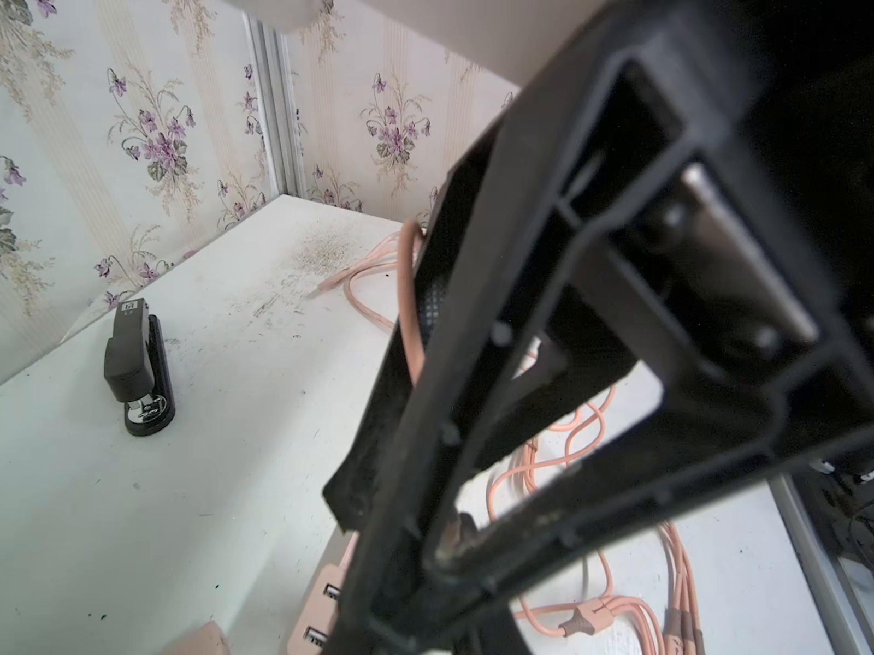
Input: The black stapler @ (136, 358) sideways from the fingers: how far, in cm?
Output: left 24.0 cm
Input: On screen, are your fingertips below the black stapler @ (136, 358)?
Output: yes
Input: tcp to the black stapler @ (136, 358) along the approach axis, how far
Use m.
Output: approx. 0.197 m
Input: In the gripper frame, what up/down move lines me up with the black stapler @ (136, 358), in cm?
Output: down 7.4 cm
